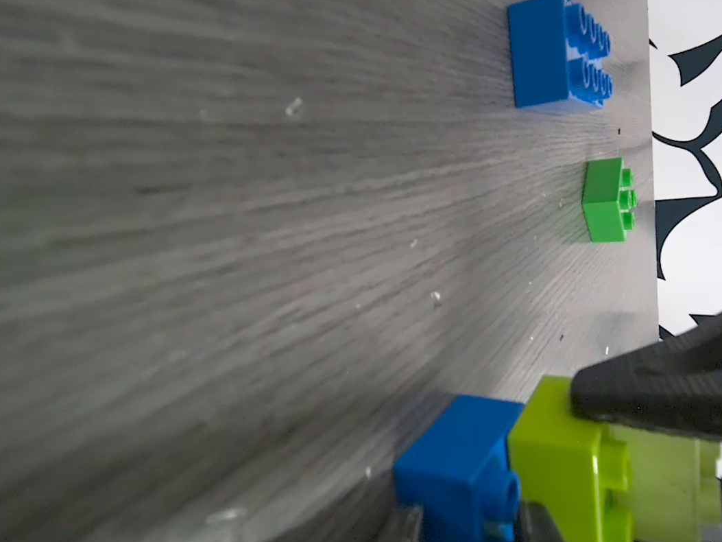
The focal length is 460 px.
From the camera's viewpoint, the closer of the point at <407, 492> and the point at <559, 236> is the point at <407, 492>.
Checking the small blue studded brick at pixel <452, 468> against the point at <463, 56>, the one with less depth is the small blue studded brick at pixel <452, 468>.
Judging by eye, the pale yellow studded brick at pixel <672, 481> is 8.3 cm from the camera.
